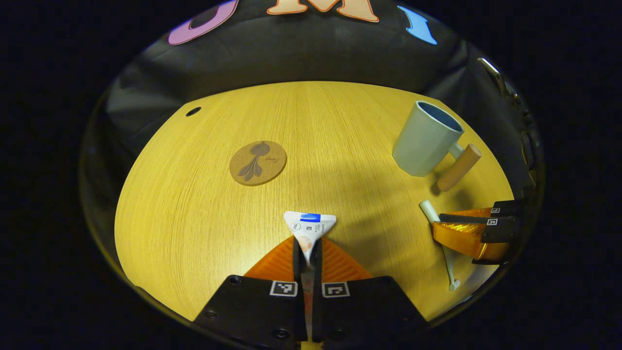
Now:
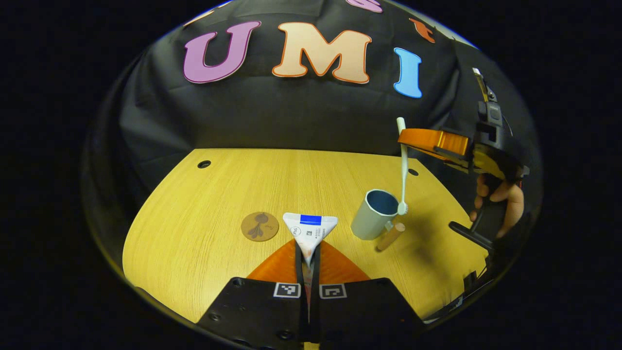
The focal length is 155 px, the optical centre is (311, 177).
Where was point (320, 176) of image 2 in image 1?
[338, 101]
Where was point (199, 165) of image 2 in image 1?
[187, 114]
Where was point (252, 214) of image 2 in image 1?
[247, 146]
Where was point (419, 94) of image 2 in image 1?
[434, 42]
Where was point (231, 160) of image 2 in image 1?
[224, 99]
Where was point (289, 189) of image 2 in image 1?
[299, 114]
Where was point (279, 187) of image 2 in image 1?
[285, 114]
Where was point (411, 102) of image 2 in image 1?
[427, 46]
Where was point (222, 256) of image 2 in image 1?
[202, 215]
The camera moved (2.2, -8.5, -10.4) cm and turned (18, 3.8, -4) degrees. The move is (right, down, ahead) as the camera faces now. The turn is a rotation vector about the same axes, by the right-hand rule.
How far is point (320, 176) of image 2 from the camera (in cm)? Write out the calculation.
Match in image 1: (338, 101)
Lens distortion: too large to triangulate
Depth by eye ≈ 47.2 cm
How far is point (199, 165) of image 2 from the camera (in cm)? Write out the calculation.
Match in image 1: (187, 114)
Lens distortion: too large to triangulate
Depth by eye ≈ 45.0 cm
